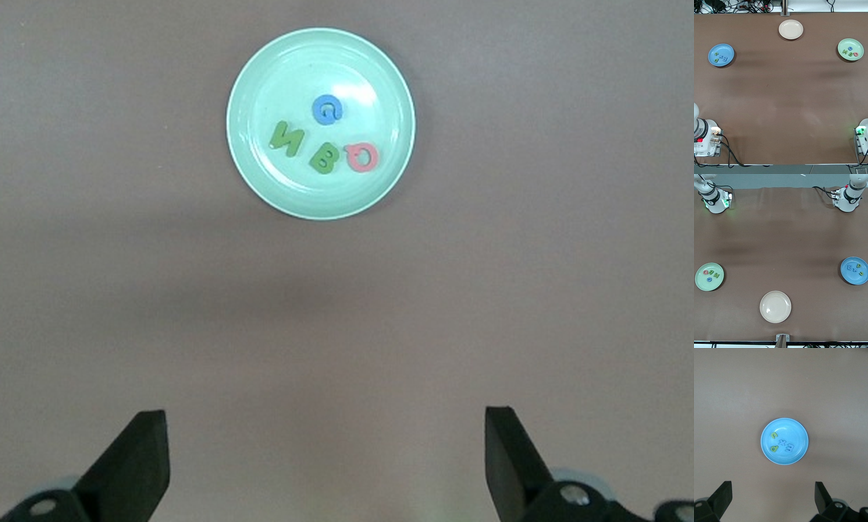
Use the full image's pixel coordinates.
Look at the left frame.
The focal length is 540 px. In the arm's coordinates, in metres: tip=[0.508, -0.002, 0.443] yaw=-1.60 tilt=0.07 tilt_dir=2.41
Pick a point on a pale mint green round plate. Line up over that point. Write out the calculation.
Pale mint green round plate: at (252, 164)
Spot straight below the gripper: (364, 208)
Offset right in the picture: about -0.121 m
Offset up in the picture: about 0.053 m
Picture right, in the arm's axes = (cos(yaw), sin(yaw)) = (cos(-1.60), sin(-1.60)) = (-0.029, -1.000)
Picture up, in the arm's axes = (-sin(yaw), cos(yaw)) = (1.000, -0.029)
Move = offset right * picture right + offset up * picture up = -0.121 * (-0.029, -1.000) + 0.053 * (1.000, -0.029) = (0.057, 0.119) m
Goal = tip + move = (0.508, -0.002) + (0.057, 0.119) = (0.565, 0.117) m
Distance to move = sqrt(0.057^2 + 0.119^2) = 0.132 m
Already lined up (within 0.02 m)? 0.132 >= 0.02, so no
